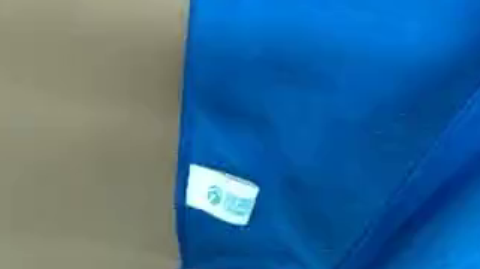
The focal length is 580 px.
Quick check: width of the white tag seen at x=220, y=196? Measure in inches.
0.9 inches.
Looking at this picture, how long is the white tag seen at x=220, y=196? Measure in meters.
0.033 meters.
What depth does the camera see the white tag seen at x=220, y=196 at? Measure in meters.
0.282 meters.
